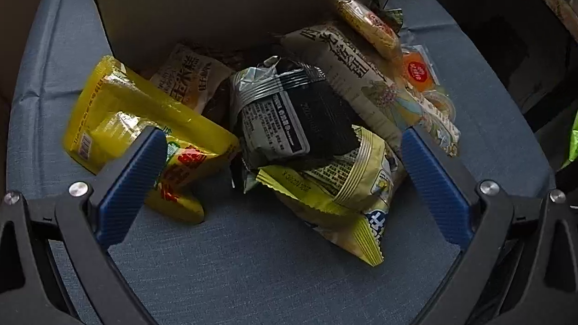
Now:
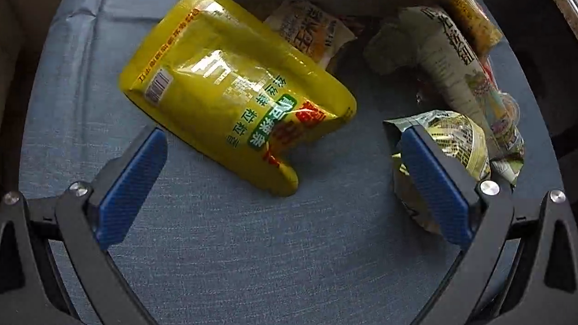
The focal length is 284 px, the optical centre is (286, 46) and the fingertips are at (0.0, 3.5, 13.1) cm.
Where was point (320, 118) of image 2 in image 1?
[201, 159]
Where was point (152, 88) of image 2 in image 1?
[82, 148]
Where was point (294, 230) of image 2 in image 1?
[205, 253]
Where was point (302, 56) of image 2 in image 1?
[179, 105]
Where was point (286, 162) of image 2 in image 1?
[187, 196]
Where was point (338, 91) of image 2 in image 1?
[216, 132]
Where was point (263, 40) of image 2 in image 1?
[148, 97]
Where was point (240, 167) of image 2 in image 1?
[153, 203]
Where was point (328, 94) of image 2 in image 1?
[206, 136]
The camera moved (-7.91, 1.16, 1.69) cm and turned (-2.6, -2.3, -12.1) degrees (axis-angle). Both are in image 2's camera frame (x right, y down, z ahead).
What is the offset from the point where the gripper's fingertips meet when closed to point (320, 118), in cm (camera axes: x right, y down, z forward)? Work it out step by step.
In image 1: (201, 159)
Lens distortion: too large to triangulate
Estimated depth ≈ 14.9 cm
Right of the camera ≈ 1.9 cm
Down from the camera ≈ 3.9 cm
From the fingertips = (right, down, depth) − fingertips = (1.9, 3.9, 14.9) − (0.0, 3.5, 13.1) = (1.9, 0.4, 1.8) cm
Would the fingertips close on that exact spot? no
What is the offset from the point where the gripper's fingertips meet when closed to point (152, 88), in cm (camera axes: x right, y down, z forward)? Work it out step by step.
In image 1: (82, 148)
Lens distortion: too large to triangulate
Estimated depth ≈ 14.9 cm
Right of the camera ≈ -7.7 cm
Down from the camera ≈ 2.4 cm
From the fingertips = (right, down, depth) − fingertips = (-7.7, 2.4, 14.9) − (0.0, 3.5, 13.1) = (-7.7, -1.1, 1.8) cm
Would the fingertips close on that exact spot? no
